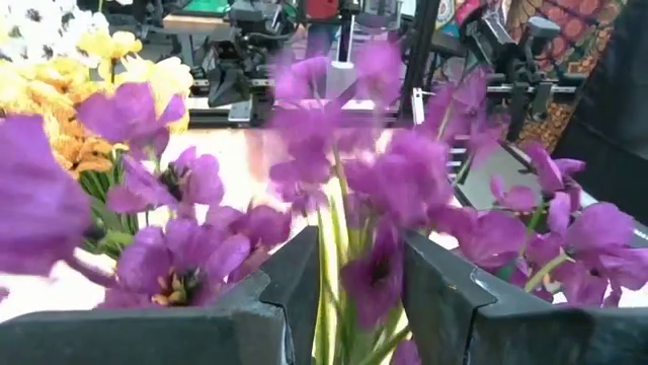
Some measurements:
> delta depth the spot at pixel 549,134 vs the spot at pixel 571,339? Roughly is fine.
2.31m
> Tell me if the spot at pixel 53,38 is nearer to the camera than 0.18m. True or false?
false
> Between the spot at pixel 571,339 and the spot at pixel 629,153, what's the distance? Roughly is fine.
2.49m
